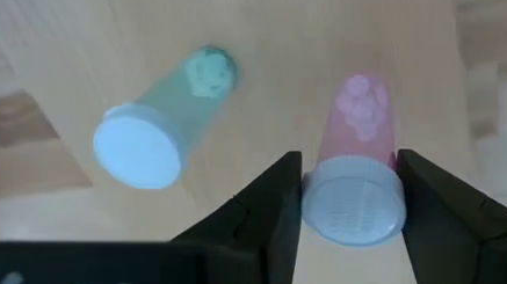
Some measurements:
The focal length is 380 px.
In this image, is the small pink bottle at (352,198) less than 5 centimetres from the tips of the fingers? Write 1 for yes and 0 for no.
1

